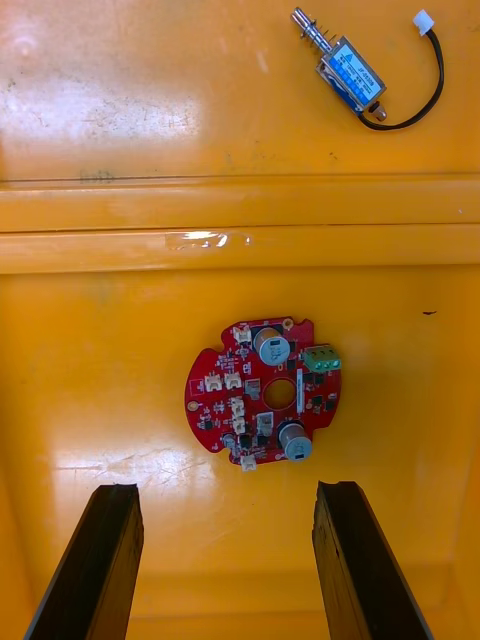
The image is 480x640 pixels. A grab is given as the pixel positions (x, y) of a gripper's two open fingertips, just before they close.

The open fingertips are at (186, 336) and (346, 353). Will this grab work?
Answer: Yes

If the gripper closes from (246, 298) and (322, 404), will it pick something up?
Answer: Yes

